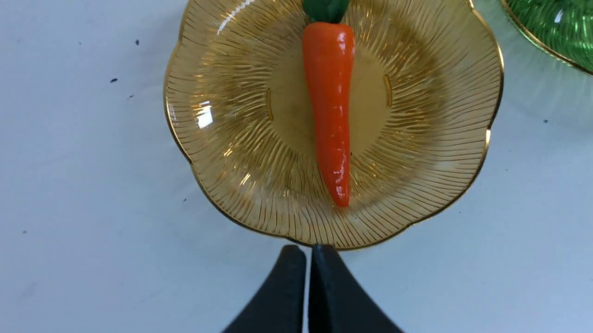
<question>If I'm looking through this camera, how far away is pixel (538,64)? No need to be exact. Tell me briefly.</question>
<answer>Approximately 14 in.</answer>
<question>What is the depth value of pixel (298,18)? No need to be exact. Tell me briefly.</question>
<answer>Estimated at 13 in.</answer>
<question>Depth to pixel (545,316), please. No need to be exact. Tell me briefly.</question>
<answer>It's about 13 in away.</answer>
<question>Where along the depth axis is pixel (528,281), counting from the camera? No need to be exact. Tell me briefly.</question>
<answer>It's about 13 in away.</answer>
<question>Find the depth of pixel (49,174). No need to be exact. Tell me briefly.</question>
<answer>It's 14 in away.</answer>
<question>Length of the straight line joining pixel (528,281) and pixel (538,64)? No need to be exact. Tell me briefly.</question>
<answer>They're about 7 in apart.</answer>
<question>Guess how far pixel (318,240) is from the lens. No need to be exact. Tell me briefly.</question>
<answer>The camera is 12 in from pixel (318,240).</answer>
